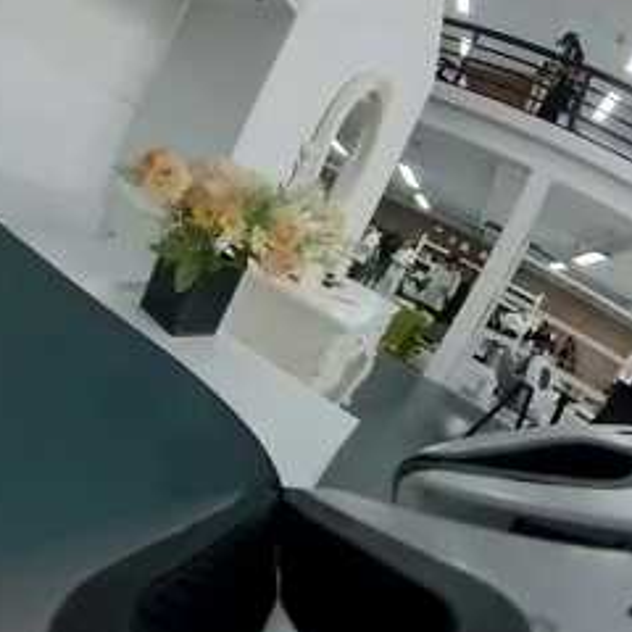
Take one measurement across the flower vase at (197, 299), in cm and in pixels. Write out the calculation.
True size ≈ 12.5 cm
Endpoints: (143, 297), (230, 301)
Size in the image = √((230 - 143)² + (301 - 297)²) = 87 px
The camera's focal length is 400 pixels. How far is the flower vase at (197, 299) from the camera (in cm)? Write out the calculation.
Depth = focal length · true size / size in the image = 400 · 12.5 / 87 = 57.5 cm
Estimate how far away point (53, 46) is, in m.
0.507
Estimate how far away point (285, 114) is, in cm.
111.9
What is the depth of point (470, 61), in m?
3.781
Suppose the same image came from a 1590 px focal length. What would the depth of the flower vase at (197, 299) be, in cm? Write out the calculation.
Depth = focal length · true size / size in the image = 1590 · 12.5 / 87 = 228.4 cm
